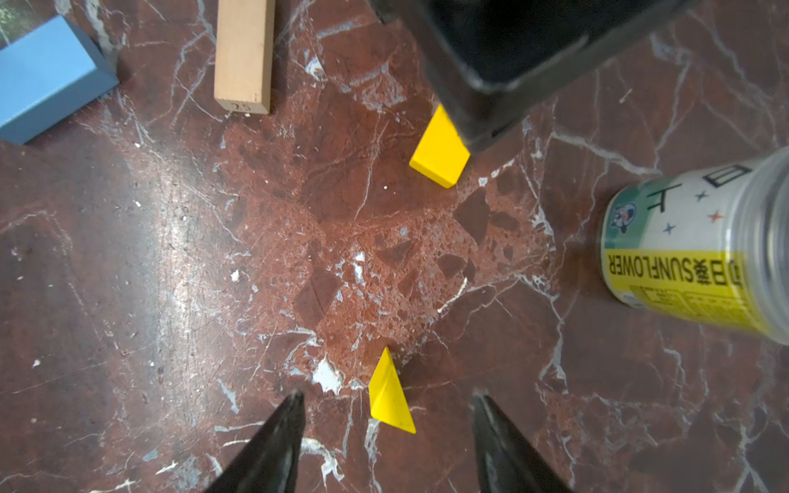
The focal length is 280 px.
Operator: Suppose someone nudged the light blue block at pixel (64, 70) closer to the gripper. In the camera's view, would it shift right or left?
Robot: right
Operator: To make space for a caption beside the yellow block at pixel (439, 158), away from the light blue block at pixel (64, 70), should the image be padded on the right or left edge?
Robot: right
